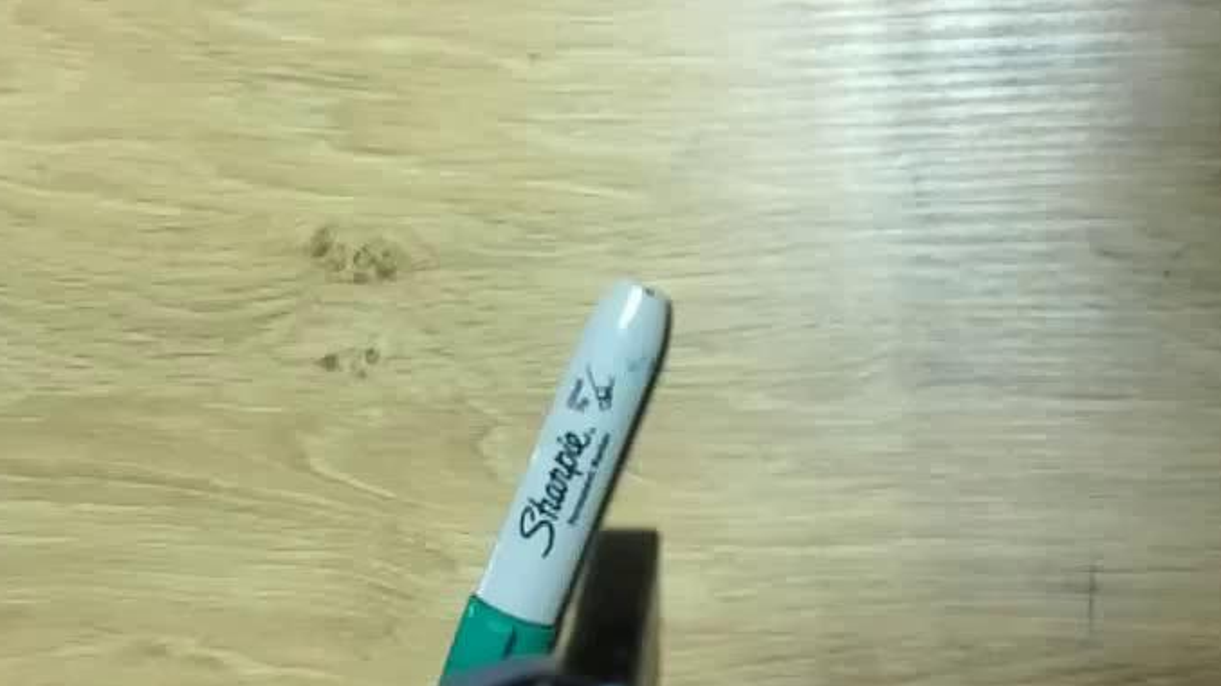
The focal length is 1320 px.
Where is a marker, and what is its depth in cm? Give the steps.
Position in the image: (507, 627)
Edge pixels: (495, 661), (644, 287)
Size in pixels = sqrt((644 - 495)^2 + (661 - 287)^2) = 403 px
Physical size: about 10.0 cm
Distance = focal length * physical size / size in pixels = 1320 * 10.0 / 403 = 32.8 cm
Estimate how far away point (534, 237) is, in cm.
33.2
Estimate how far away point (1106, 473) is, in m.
0.311
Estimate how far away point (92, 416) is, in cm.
35.5
